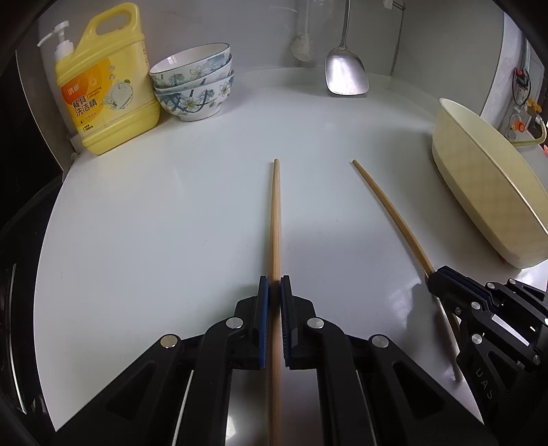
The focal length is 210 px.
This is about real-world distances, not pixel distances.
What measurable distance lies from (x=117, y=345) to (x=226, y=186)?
160mm

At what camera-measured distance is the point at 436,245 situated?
0.482 feet

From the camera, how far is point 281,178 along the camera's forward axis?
0.187 m

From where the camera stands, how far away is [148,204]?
0.564 ft

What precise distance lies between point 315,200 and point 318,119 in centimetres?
15.5

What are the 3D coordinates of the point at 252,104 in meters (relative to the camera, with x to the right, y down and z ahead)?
(-0.034, -0.193, 0.286)

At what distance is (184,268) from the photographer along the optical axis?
138 millimetres

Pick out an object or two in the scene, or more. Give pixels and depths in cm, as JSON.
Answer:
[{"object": "white counter", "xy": [171, 213], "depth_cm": 16.6}, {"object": "spatula", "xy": [346, 72], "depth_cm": 27.6}]

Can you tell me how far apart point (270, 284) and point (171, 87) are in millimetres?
256

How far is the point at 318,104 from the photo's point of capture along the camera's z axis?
0.955 feet

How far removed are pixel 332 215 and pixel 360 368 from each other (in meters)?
0.121

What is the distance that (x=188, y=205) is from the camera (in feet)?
0.559

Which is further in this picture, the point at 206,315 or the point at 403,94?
the point at 403,94

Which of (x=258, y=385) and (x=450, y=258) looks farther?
(x=450, y=258)

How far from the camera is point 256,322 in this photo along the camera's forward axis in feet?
0.259

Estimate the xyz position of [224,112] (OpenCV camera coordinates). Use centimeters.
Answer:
(-7.4, -17.5, 27.4)

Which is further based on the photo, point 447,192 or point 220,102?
point 220,102

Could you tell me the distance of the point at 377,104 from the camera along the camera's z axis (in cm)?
31.8
